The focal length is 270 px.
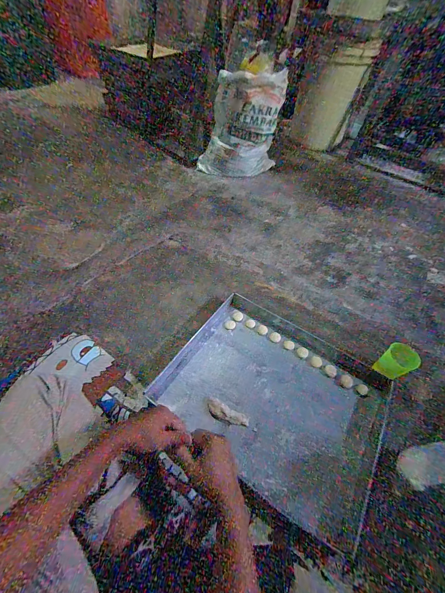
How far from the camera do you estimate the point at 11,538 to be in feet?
1.229

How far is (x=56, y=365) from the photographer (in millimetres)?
714

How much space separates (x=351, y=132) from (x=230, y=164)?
613 millimetres

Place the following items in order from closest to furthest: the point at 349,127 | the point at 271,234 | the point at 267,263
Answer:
the point at 267,263 < the point at 271,234 < the point at 349,127

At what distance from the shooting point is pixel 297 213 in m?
1.262

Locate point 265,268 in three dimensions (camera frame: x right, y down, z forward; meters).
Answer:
(0.164, -0.107, 1.023)

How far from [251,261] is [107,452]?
0.772m

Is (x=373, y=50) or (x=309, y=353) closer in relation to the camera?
(x=309, y=353)

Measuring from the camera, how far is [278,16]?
43.78 inches

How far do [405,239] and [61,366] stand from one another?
4.300ft

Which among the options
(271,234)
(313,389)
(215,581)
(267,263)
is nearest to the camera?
(215,581)

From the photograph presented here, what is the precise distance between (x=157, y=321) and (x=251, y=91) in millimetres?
1069

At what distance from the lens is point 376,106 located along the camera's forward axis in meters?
1.210

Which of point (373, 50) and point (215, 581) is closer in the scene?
point (215, 581)

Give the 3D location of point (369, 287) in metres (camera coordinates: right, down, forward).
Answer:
(0.533, -0.031, 0.969)

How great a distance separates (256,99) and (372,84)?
552mm

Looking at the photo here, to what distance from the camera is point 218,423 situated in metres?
0.639

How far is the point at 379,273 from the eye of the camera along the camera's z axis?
1.008 m

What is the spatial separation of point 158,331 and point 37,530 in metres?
0.494

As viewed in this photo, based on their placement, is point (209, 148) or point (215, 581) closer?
point (215, 581)

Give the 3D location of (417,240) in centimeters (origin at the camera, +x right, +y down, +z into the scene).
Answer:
(75.6, -21.9, 103.4)

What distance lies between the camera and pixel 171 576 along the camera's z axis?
0.420 m

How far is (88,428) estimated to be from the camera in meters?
0.512
